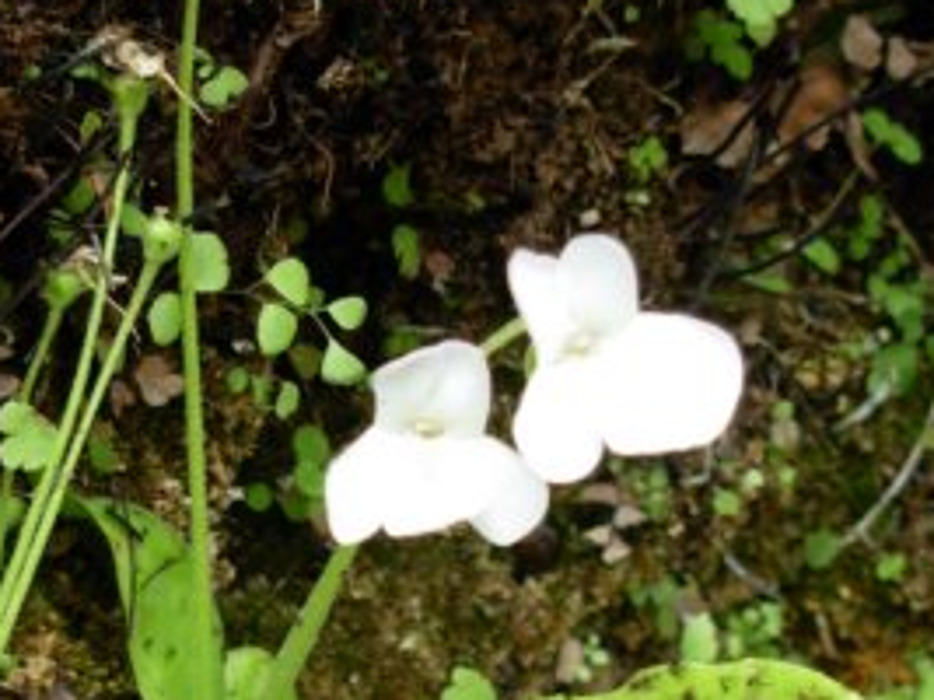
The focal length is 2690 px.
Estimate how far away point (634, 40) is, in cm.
35.5
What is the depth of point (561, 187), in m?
0.353
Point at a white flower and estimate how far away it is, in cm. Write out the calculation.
Location: (613, 365)
Edges: (512, 257), (690, 449)
Size in pixels = sqrt((690 - 512)^2 + (449 - 257)^2) = 262 px
Physical size ≈ 2.4 cm
Depth = focal length * physical size / size in pixels = 2690 * 2.4 / 262 = 24.6 cm
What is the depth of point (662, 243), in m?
0.369
